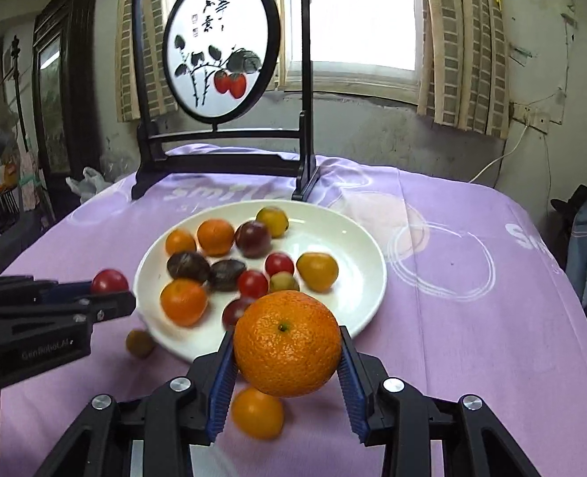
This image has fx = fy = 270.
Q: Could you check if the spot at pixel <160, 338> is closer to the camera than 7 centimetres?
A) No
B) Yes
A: A
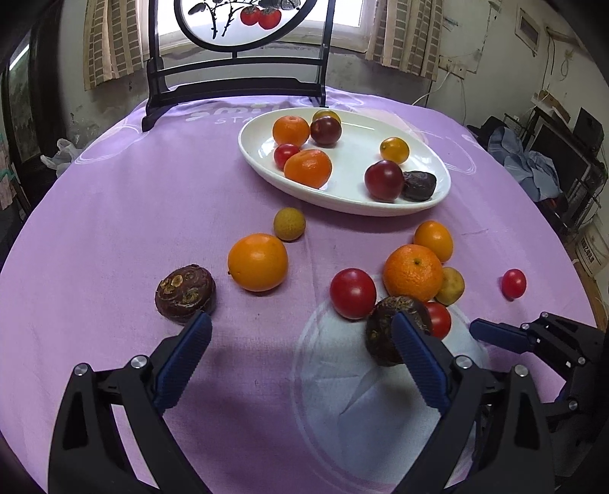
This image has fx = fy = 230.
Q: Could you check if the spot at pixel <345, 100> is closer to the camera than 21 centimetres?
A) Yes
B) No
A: B
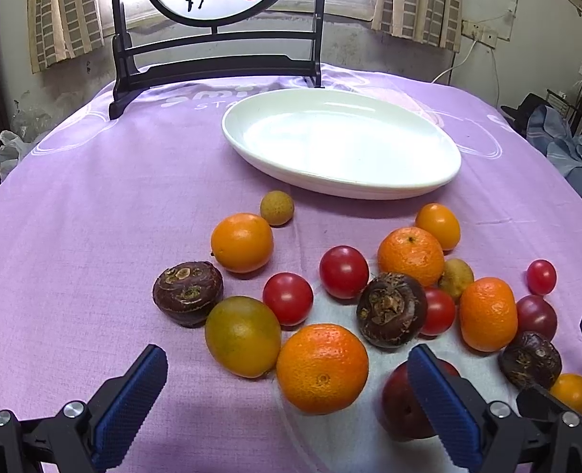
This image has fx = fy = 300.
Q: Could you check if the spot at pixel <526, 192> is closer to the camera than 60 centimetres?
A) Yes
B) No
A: A
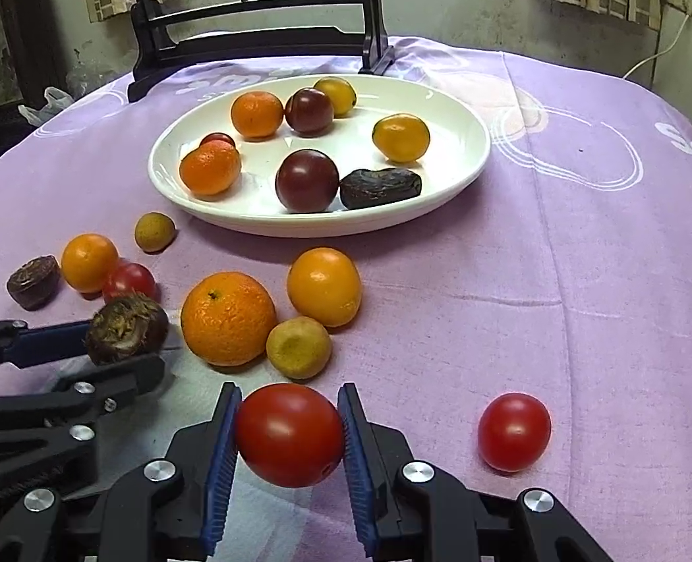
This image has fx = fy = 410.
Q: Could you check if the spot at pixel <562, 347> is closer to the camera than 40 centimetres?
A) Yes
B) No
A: A
